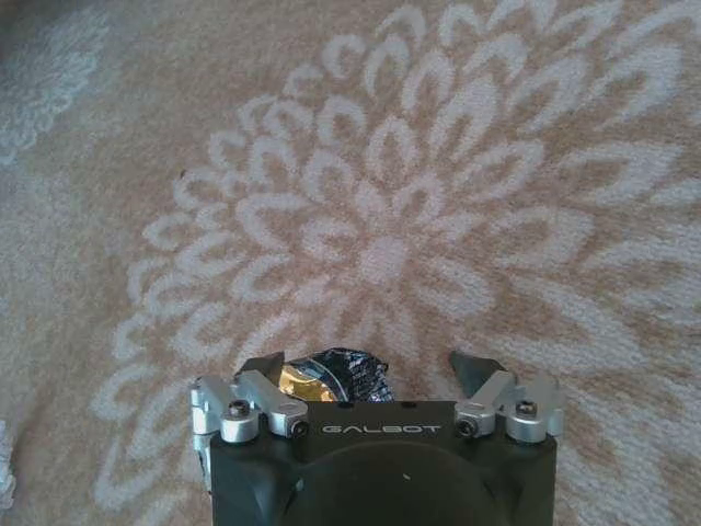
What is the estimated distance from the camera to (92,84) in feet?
1.75

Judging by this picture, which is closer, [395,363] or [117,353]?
[395,363]

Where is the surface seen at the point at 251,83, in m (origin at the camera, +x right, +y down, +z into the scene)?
(-0.085, -0.166, 0.388)

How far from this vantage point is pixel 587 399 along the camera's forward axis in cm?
18.1

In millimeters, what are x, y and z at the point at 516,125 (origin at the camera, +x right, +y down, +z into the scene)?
(102, -83, 252)

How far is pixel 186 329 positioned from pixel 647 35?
33.6 cm

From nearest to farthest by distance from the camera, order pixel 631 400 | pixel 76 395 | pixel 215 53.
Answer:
pixel 631 400 → pixel 76 395 → pixel 215 53

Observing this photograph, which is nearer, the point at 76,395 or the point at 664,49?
the point at 664,49

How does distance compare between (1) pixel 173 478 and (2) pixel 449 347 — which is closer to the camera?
(2) pixel 449 347

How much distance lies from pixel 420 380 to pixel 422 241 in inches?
3.11

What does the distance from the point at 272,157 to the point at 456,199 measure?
0.15 meters

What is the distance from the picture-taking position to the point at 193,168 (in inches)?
14.60

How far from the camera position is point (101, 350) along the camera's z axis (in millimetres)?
321

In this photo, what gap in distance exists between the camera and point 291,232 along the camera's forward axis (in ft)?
0.96

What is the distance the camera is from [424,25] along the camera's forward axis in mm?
325

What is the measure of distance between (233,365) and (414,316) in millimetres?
117

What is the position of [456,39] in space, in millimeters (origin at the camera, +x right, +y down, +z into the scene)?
(80, -163, 305)

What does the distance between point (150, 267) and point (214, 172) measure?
93mm

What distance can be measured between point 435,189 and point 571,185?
7.3cm

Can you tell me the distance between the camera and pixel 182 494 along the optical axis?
0.24m

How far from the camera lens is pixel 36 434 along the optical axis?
311 millimetres

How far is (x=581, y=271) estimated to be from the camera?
203 millimetres

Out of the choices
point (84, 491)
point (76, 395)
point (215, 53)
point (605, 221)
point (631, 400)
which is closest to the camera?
point (631, 400)
